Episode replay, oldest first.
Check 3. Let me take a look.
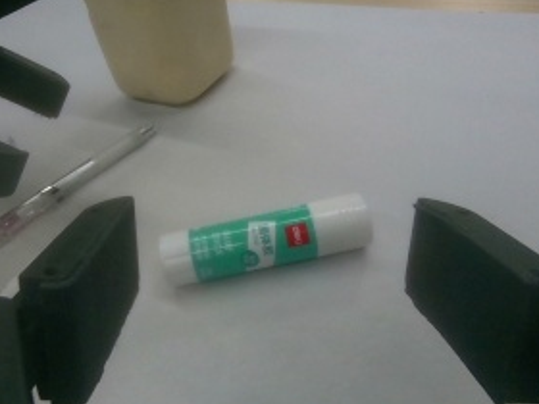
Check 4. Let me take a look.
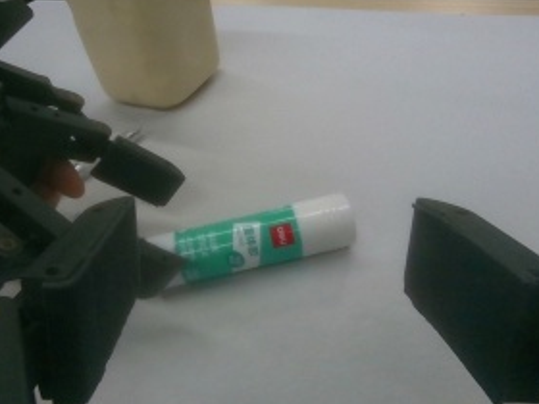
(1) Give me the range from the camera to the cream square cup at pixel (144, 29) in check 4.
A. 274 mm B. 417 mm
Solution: A
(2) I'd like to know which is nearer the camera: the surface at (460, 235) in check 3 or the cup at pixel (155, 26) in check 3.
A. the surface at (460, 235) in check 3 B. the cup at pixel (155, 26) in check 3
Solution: A
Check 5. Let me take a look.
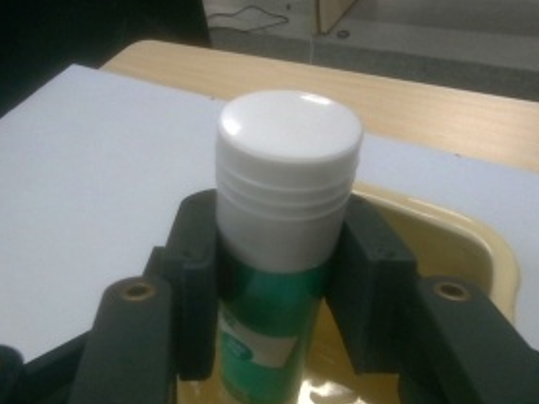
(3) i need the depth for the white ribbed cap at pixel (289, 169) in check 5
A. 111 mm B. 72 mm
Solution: B
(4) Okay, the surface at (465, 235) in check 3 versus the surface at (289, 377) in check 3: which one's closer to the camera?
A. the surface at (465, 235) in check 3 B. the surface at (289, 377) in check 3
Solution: A
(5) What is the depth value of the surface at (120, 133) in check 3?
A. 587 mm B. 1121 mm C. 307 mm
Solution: C
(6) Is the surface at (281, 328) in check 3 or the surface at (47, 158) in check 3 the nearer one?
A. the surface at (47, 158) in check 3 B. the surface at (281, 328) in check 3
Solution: B
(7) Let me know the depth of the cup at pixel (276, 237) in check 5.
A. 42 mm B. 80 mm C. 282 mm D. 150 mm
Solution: B
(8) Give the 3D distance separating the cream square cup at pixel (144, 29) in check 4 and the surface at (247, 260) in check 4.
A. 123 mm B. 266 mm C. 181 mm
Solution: C
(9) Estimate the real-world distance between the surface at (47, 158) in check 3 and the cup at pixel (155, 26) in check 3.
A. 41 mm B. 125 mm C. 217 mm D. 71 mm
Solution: B
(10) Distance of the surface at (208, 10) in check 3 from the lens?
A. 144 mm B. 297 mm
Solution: B
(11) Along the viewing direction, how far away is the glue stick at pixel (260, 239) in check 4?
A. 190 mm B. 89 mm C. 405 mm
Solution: A
